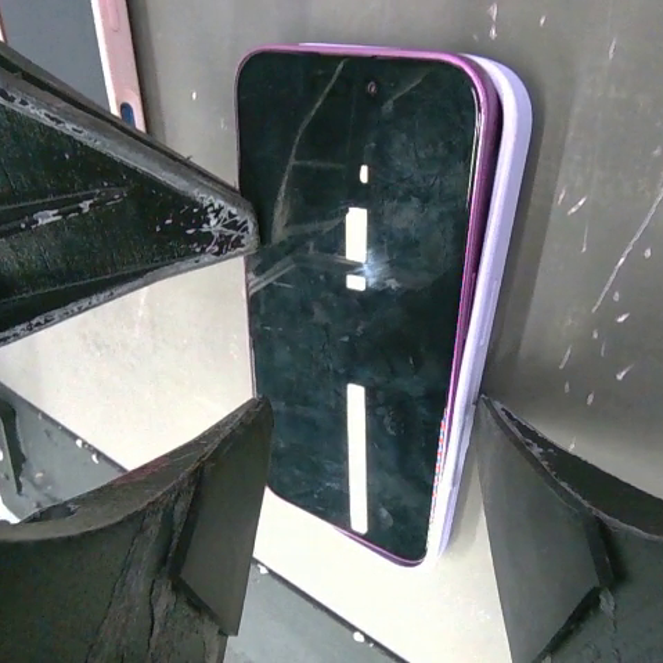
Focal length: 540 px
The phone at (x=367, y=144) lies roughly 6.9 centimeters from the fingertips.
